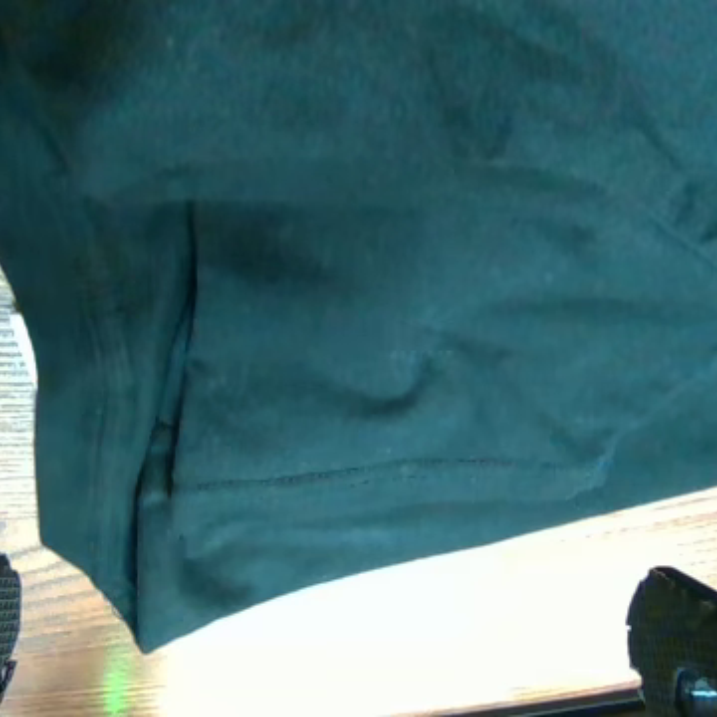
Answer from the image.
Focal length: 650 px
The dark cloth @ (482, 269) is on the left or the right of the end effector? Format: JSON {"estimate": "right"}
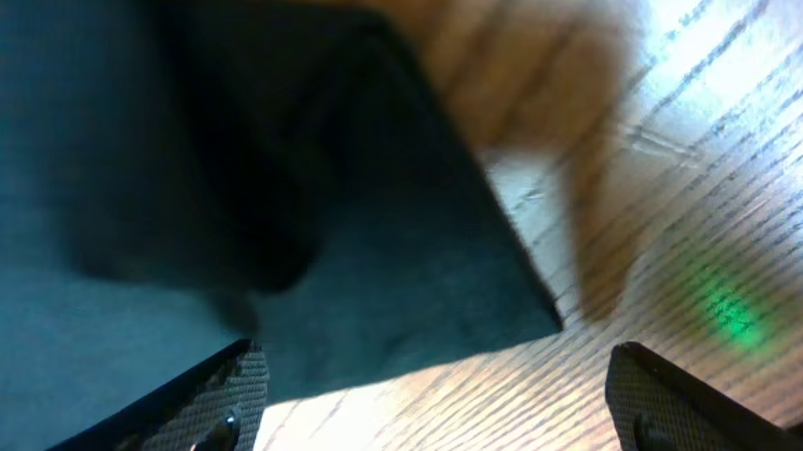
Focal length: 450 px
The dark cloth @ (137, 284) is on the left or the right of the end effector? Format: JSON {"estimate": "left"}
